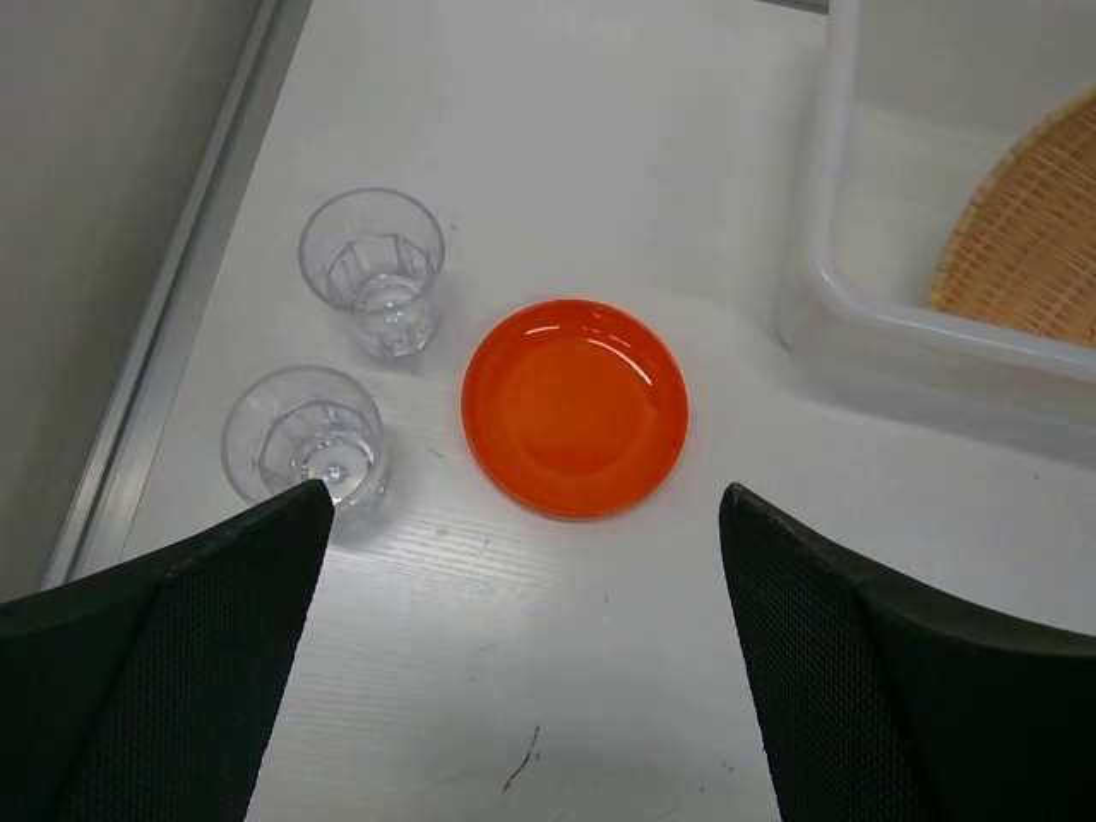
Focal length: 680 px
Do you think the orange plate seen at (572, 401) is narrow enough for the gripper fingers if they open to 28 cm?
yes
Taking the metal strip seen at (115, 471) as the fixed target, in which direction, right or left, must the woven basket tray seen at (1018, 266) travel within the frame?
left
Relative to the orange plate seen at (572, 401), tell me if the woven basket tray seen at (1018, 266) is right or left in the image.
right
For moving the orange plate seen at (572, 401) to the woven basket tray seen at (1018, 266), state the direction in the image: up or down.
up
